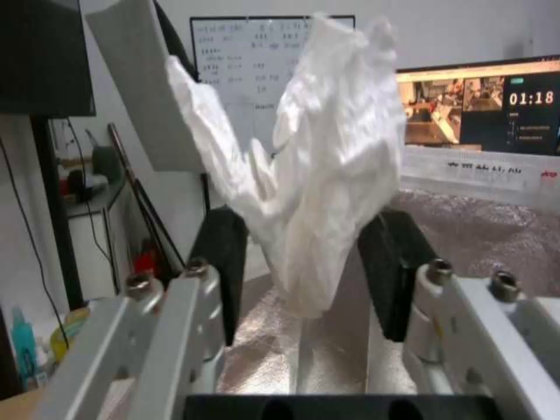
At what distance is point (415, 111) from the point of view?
1.180m

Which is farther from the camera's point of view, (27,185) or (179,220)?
(179,220)

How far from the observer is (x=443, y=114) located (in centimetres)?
113.2

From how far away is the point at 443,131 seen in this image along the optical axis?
1138mm

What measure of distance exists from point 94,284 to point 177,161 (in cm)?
69.3

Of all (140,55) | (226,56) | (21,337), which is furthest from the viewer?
(226,56)

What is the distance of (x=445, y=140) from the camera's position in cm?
113.3

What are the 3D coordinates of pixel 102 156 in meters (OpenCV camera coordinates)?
(-1.247, -0.297, 1.933)

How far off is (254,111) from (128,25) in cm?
146.8

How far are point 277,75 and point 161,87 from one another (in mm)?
1498

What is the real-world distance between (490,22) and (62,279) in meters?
4.204

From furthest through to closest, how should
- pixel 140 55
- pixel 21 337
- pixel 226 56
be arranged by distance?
pixel 226 56
pixel 140 55
pixel 21 337

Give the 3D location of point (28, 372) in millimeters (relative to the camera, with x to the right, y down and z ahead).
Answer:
(-716, 335, 787)

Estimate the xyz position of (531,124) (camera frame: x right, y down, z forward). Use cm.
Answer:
(89.7, -24.3, 100.8)

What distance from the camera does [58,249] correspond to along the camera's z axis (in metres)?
1.095

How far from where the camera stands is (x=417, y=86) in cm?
117.0

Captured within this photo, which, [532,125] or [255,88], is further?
[255,88]

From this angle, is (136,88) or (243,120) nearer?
(136,88)

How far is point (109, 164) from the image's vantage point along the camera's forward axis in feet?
6.448

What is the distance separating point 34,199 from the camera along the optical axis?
983mm

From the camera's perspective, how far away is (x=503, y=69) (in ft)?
3.391

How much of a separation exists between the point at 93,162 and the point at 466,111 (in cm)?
218.2

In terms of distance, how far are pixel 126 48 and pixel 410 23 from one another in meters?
2.791
